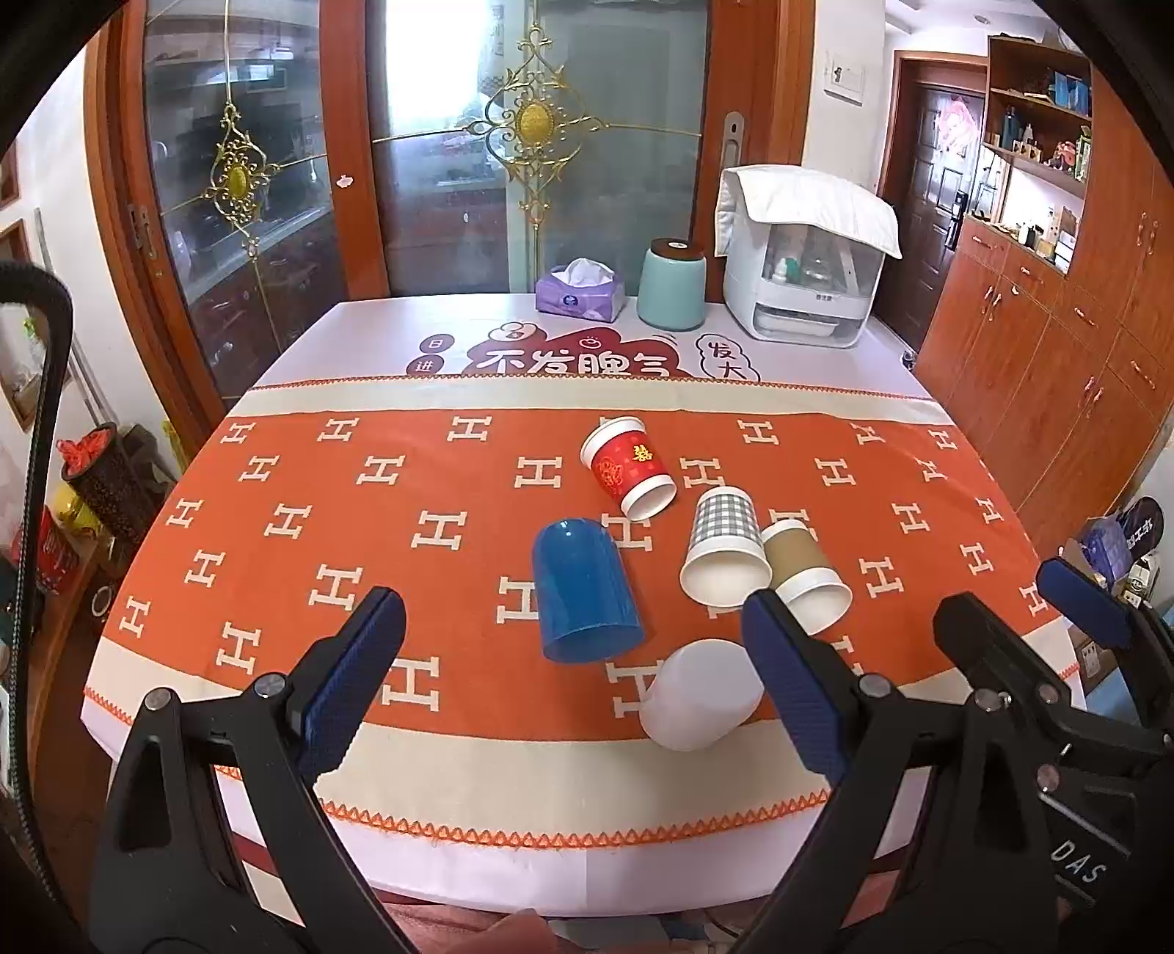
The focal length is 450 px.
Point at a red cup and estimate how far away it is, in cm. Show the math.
Position in the image: (630, 467)
Endpoints: (598, 425), (664, 509)
Span in pixels = sqrt((664 - 598)^2 + (509 - 425)^2) = 107 px
Physical span: about 10.3 cm
Depth = focal length * physical span / span in pixels = 450 * 10.3 / 107 = 43.3 cm
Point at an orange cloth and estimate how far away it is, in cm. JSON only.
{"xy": [293, 514], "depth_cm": 42.1}
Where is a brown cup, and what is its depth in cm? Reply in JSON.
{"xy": [804, 577], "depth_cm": 30.9}
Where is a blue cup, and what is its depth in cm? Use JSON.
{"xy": [584, 591], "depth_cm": 31.1}
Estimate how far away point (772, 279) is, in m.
0.642
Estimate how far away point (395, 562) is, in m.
0.389
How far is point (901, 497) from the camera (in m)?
0.460
